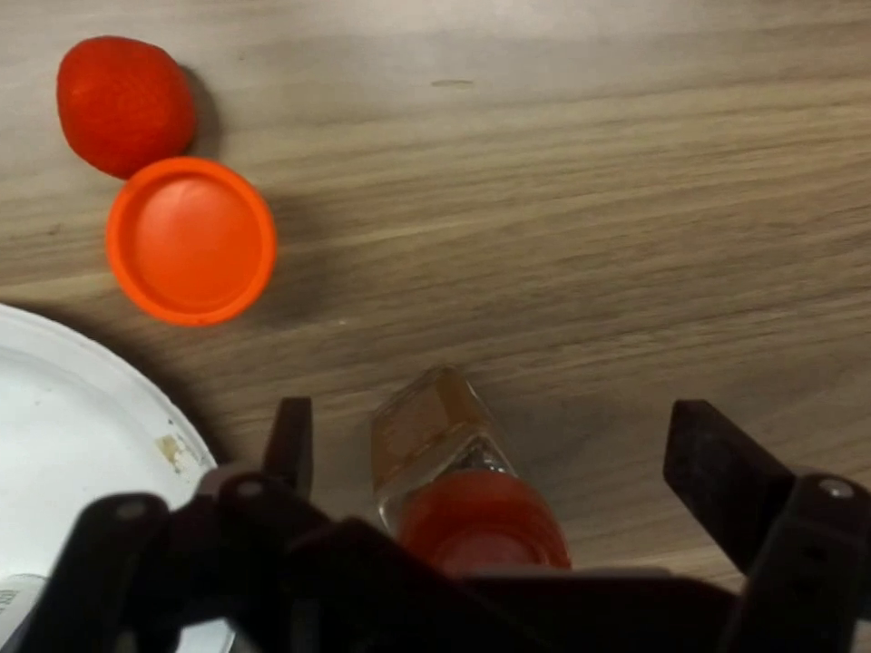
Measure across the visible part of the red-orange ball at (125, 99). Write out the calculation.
Physical size ≈ 4.2 cm
Opposite edges: (62, 128), (184, 74)
Size in pixels = √((184 - 62)² + (128 - 74)²) = 133 px
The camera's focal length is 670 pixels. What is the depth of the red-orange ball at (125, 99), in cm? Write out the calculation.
Distance = focal length · physical size / size in pixels = 670 · 4.2 / 133 = 21.2 cm
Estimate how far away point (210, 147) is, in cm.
24.8
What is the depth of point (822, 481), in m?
0.118
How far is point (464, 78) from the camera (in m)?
0.243
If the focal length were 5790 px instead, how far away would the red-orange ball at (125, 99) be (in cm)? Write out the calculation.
Distance = focal length · physical size / size in pixels = 5790 · 4.2 / 133 = 182.8 cm
